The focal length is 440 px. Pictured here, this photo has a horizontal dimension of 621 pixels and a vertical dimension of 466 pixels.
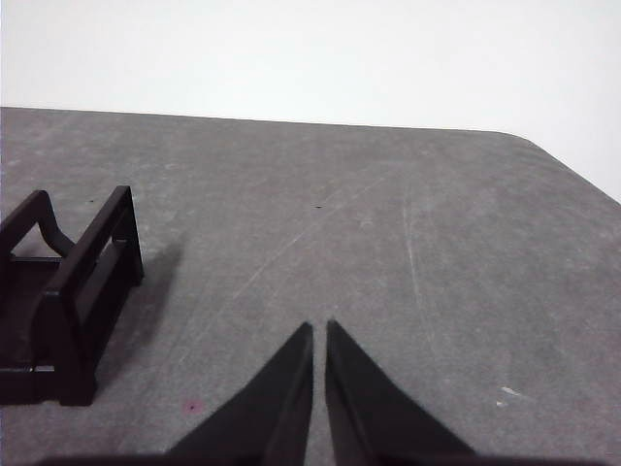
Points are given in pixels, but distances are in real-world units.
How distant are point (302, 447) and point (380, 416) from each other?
0.110 ft

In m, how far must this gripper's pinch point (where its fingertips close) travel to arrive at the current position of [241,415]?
0.049

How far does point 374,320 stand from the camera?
31.8 centimetres

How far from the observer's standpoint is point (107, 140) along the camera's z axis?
22.39 inches

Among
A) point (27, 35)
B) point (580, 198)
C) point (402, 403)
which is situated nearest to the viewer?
point (402, 403)

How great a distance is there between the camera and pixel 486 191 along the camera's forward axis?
0.531 meters

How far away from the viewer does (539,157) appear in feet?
2.155

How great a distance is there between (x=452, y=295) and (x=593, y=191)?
13.18 inches

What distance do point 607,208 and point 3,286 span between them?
1.975ft

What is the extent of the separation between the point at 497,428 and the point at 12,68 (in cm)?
74.9

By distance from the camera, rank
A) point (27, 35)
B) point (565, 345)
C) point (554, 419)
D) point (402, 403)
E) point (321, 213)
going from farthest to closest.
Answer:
1. point (27, 35)
2. point (321, 213)
3. point (565, 345)
4. point (554, 419)
5. point (402, 403)

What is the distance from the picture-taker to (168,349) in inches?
11.00

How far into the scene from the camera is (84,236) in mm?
246

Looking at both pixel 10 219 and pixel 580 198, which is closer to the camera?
pixel 10 219

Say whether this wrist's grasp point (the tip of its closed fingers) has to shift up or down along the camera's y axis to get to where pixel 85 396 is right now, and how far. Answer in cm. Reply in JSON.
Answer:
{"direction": "down", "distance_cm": 6.0}

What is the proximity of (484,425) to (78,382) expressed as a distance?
0.224 m

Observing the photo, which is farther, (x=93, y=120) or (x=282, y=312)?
(x=93, y=120)

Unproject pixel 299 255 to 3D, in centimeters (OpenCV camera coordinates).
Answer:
(-1.6, 2.1, 38.0)

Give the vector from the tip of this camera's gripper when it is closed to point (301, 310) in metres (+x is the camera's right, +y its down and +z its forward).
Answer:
(-0.013, 0.028, 0.198)

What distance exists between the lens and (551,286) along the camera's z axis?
37.2 cm

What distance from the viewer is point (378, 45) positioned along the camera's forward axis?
0.641 m

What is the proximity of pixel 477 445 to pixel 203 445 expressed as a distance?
0.709 ft

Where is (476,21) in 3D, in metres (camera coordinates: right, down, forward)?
(0.228, -0.302, 0.633)

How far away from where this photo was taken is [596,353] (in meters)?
0.307

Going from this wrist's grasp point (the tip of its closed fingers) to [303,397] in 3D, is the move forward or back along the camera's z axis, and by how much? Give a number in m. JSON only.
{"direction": "back", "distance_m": 0.027}

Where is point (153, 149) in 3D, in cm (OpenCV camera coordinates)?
(-20.8, -10.4, 55.6)

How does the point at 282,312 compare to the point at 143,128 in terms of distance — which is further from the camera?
the point at 143,128
